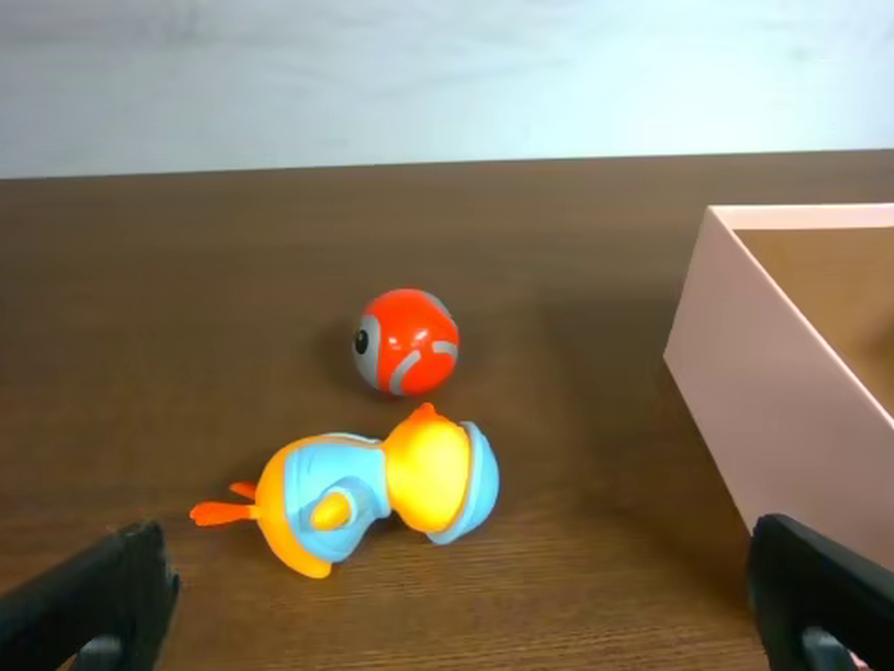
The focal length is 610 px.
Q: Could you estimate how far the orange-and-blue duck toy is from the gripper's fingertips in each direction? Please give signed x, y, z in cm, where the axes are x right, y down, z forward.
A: (-3.9, 2.9, 14.5)
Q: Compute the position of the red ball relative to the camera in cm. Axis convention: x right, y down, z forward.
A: (-3.0, 0.3, 31.0)
